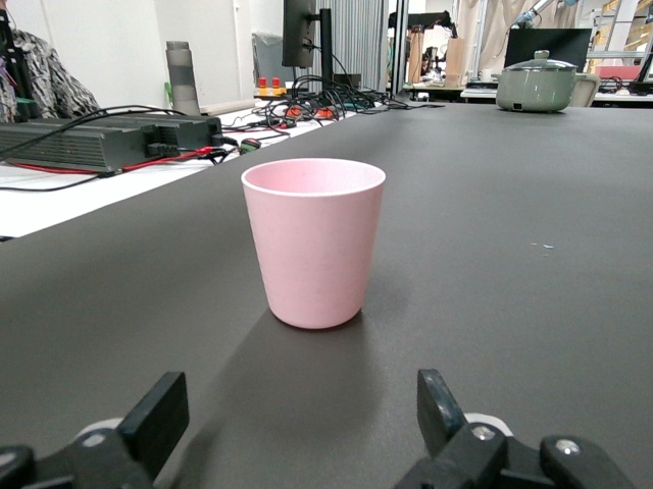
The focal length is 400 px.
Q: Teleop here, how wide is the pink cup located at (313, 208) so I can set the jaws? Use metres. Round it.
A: My estimate is 0.06 metres.
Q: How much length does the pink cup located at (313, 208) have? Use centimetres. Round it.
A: around 10 centimetres
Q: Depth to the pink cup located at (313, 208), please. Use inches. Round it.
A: I'd say 7 inches.
